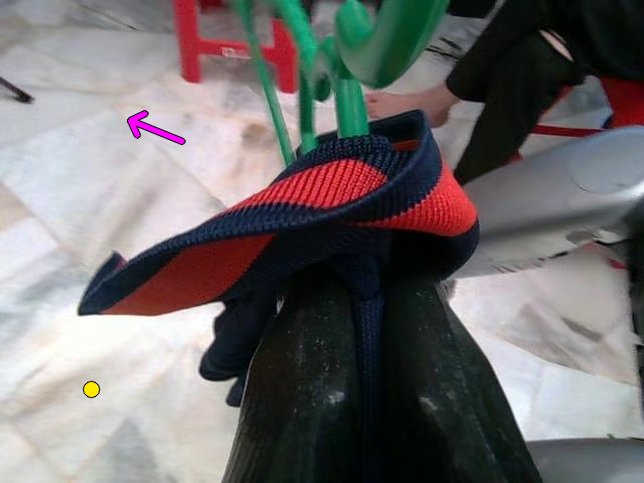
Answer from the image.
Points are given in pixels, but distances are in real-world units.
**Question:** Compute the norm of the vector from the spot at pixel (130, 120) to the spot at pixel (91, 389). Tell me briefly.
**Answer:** Looks like 67.0 centimeters.

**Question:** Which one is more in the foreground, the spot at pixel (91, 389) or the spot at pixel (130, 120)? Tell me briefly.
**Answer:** Pretty sure it's the spot at pixel (91, 389).

